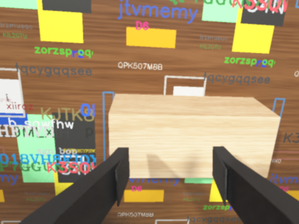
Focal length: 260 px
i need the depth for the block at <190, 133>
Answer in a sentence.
The range from the camera to the block at <190, 133> is 185 mm.
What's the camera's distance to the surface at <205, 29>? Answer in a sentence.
From the look of it, the surface at <205, 29> is 208 mm from the camera.
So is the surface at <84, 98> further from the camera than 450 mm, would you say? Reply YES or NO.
NO
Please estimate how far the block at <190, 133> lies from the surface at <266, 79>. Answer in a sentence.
The segment joining the block at <190, 133> and the surface at <266, 79> has a length of 96 mm.
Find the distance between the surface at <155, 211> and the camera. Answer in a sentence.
Measured from the camera, the surface at <155, 211> is 271 mm away.
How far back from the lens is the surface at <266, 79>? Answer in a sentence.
The distance between the lens and the surface at <266, 79> is 224 mm.
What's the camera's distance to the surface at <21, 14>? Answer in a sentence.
The surface at <21, 14> is at a depth of 201 mm.
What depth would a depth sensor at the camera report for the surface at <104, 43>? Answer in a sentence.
From the viewpoint of this photo, the surface at <104, 43> is 210 mm away.
